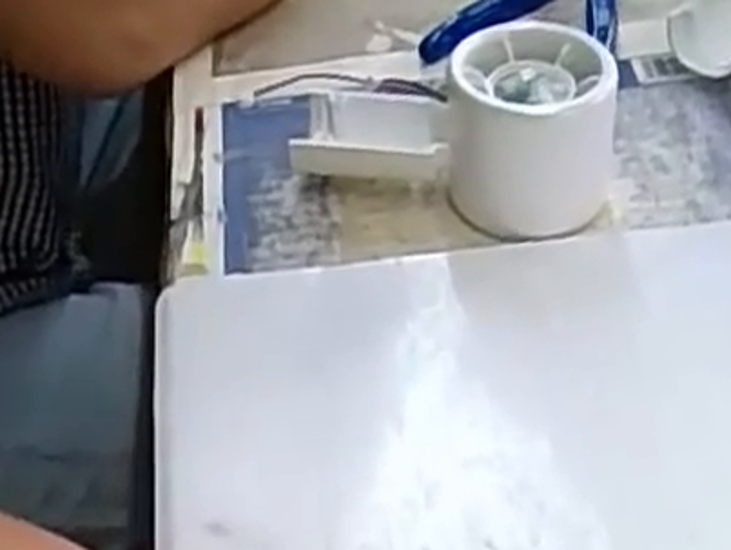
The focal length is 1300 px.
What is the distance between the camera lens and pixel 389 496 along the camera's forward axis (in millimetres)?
383

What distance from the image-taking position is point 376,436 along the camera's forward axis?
39.4 cm

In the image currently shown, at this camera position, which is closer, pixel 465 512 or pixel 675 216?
pixel 465 512

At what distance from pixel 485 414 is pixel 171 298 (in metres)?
0.12

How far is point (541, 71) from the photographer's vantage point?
452 mm

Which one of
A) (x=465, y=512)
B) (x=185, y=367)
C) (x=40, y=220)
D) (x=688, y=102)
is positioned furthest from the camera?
(x=40, y=220)

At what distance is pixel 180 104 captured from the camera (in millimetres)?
529

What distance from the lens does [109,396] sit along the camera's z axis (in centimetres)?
66.9

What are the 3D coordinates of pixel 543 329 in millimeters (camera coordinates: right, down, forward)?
(59, 18, 428)

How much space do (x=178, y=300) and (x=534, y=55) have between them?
0.15m

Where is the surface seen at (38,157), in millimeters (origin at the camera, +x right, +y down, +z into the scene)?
(-162, -59, 657)

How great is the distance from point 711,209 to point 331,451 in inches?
6.81

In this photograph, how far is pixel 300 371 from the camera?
413 mm

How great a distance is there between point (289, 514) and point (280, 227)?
124 mm

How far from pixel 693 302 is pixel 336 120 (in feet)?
0.47

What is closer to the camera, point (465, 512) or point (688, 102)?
point (465, 512)

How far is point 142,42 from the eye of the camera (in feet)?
1.70

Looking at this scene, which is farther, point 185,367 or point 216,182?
point 216,182

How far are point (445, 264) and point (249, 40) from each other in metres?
0.17

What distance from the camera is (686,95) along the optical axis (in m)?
0.52

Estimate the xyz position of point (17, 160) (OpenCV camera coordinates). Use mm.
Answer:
(-171, -57, 650)

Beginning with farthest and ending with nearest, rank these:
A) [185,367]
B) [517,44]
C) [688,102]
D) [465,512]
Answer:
[688,102] → [517,44] → [185,367] → [465,512]

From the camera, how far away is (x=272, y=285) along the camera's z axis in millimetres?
445
